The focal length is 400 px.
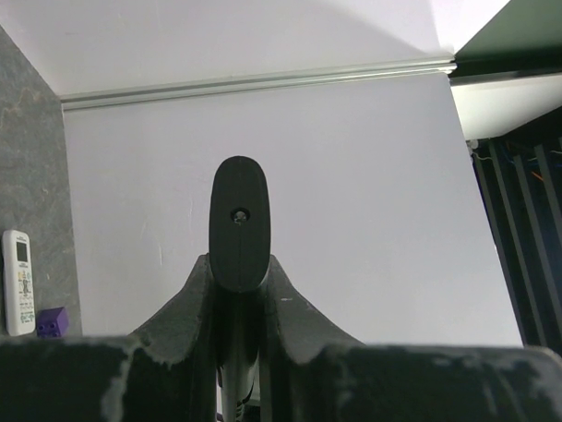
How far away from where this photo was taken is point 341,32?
2.666ft

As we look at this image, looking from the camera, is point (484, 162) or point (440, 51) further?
point (484, 162)

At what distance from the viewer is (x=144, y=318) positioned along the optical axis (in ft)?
2.623

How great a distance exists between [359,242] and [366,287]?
0.328 feet

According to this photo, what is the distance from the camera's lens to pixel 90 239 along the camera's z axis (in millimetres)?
804

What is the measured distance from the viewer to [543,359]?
0.036 metres

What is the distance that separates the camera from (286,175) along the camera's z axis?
2.974 ft

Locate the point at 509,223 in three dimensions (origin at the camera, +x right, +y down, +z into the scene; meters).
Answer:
(1.315, 0.070, 2.418)

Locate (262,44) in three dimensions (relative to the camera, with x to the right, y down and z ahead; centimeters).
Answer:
(-3.9, -33.2, 79.8)

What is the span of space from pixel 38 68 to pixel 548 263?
8.106ft

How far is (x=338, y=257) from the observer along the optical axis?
0.893m

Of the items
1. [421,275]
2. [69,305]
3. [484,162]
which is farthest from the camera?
[484,162]

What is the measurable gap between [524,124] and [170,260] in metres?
2.159

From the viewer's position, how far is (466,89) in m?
1.595

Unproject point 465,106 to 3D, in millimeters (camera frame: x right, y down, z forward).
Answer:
(785, -447, 1781)

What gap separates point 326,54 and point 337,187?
0.959 ft

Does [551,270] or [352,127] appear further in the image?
[551,270]

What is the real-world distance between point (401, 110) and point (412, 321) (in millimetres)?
487

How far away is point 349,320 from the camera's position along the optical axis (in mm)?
872

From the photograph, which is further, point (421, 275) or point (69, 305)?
point (421, 275)

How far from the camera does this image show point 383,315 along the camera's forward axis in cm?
88.6

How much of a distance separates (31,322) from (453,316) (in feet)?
2.702

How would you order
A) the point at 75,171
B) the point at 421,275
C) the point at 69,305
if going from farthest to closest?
the point at 421,275
the point at 75,171
the point at 69,305
